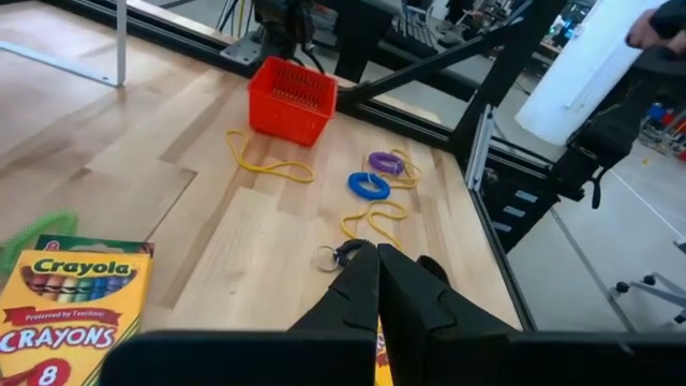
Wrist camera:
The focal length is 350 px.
Input: Who is nearer to the camera, the crayon box at 64,311 or pixel 110,201?
Output: The crayon box at 64,311
Input: What depth would a depth sensor at the camera report for pixel 518,298 in centimeters?
Output: Around 38.4 cm
Input: From the camera, how far is pixel 520,224 in centimeters?
Output: Around 70.6 cm
Input: Tell me the distance between pixel 110,201 and the crayon box at 64,311. (Unit: centimeters)
Output: Around 11.6 cm
